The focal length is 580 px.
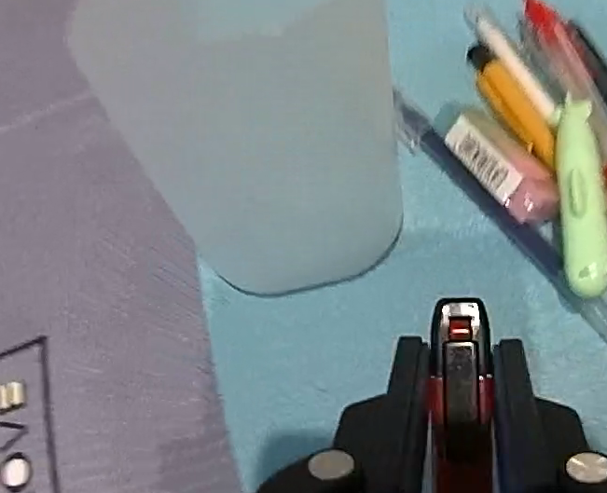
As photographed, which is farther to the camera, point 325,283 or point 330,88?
point 325,283

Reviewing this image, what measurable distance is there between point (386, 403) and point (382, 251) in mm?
78

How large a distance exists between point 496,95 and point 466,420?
0.129 metres

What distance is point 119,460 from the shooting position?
161 mm

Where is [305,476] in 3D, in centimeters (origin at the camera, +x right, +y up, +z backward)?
(-0.1, -3.4, -8.1)

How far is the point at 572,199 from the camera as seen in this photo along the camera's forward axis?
0.490ft

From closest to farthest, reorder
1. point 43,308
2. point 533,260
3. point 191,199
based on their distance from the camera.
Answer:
point 191,199 → point 533,260 → point 43,308

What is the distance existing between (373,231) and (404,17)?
12.0cm

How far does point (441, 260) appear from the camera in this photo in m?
0.172

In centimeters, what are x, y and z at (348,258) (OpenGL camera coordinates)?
(1.3, -0.3, -16.7)

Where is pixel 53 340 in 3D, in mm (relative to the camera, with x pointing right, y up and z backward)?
(-90, -33, -188)

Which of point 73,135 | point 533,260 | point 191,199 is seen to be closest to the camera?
point 191,199

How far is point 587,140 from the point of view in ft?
0.518

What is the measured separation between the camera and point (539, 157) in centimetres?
17.5

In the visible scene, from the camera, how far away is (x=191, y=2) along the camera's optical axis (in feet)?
0.454

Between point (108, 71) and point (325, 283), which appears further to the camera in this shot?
point (325, 283)

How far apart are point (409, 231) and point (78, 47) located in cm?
11.4

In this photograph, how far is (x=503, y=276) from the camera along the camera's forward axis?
16.4cm

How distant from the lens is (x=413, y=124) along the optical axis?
20.0cm

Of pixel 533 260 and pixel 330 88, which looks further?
pixel 533 260

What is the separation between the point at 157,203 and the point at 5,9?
0.238 metres

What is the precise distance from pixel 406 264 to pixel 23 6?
0.306 m

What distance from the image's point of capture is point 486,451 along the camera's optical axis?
104 mm
